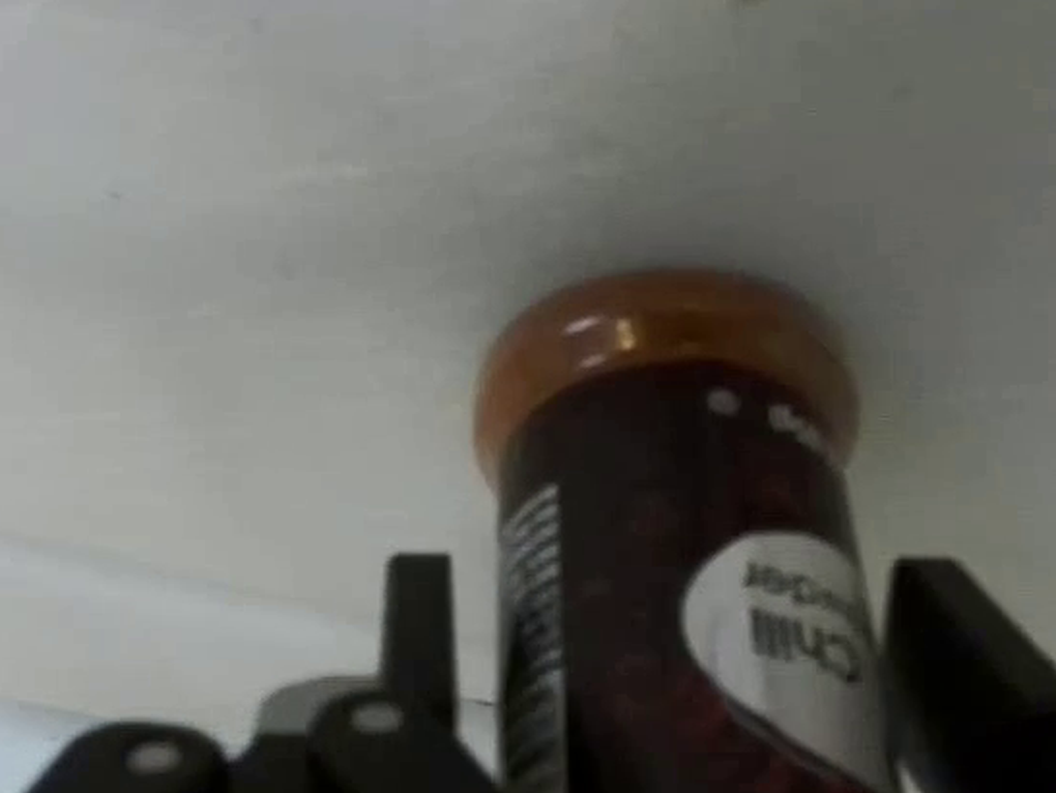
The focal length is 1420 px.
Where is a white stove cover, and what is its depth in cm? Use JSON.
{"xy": [165, 337], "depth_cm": 19.6}
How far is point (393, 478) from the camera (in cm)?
21.5
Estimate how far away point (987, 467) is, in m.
0.203
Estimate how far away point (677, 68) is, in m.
0.157
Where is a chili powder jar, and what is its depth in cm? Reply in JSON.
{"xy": [677, 623], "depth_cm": 15.1}
